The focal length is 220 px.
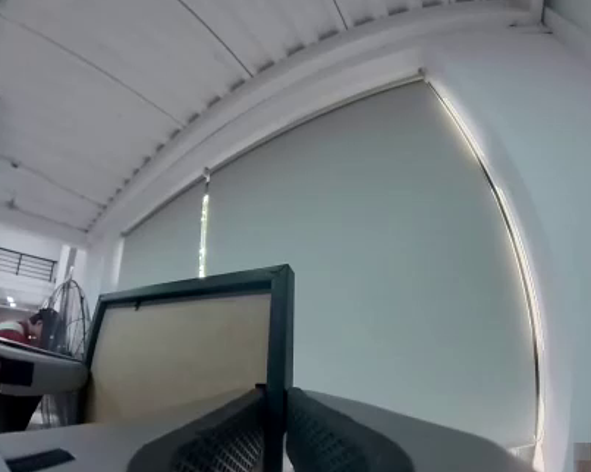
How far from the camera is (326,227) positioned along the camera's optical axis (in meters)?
1.348

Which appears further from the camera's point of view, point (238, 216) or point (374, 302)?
point (238, 216)

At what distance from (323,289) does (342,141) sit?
1024 mm

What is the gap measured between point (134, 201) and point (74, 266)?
304.2 cm

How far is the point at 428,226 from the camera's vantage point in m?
1.080

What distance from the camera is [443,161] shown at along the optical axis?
1.158m

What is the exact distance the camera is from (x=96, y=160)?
213.3 centimetres

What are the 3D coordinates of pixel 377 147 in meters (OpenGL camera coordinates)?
(0.523, 0.573, -1.389)

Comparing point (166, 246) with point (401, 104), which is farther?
point (166, 246)

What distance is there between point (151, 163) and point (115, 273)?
1.728 metres

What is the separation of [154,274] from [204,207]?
0.940 meters

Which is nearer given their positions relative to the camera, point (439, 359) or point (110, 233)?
point (439, 359)

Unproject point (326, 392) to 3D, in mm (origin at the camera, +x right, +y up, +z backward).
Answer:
(178, -807, -989)

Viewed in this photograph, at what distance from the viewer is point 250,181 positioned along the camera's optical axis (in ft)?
6.025

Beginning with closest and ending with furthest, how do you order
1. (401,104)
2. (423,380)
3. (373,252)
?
(423,380), (373,252), (401,104)

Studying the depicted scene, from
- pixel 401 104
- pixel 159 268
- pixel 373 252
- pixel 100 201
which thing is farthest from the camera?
pixel 100 201

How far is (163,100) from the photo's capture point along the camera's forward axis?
1.788 metres

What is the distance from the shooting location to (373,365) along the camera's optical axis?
948mm

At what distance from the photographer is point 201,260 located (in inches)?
70.40

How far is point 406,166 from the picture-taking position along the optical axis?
1.253 meters

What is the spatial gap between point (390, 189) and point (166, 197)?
2.376 meters

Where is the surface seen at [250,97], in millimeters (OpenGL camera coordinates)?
(-353, 1167, -1739)

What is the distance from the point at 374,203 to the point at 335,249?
0.351 metres
